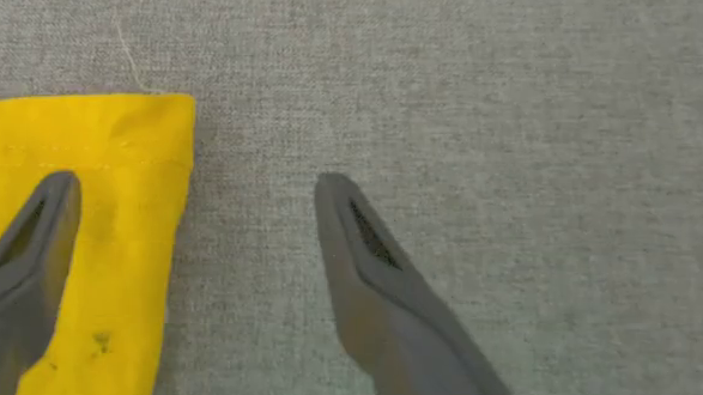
Operator: what's the real distance the spot at pixel 131,79 to the spot at pixel 517,190
Round it.
Robot: Close to 10cm.
Operator: What's the z-distance of the spot at pixel 114,183 from the camera? Round it.
Robot: 14cm, roughly.
Operator: How far from the camera would you say the spot at pixel 131,79 is? Round it.
Robot: Somewhere near 14cm.
Operator: What's the range from the camera to the spot at pixel 594,8? Round it.
Robot: The depth is 17cm.
Operator: Of the spot at pixel 70,374 and the spot at pixel 517,190, which lies nearer to the camera?
Robot: The spot at pixel 70,374 is closer.
Operator: Could you estimate how far the spot at pixel 243,313 is from the camera? Round it.
Robot: Roughly 13cm.
Operator: Can you tell how far the spot at pixel 76,304 is from the camera? Round it.
Robot: About 13cm from the camera.
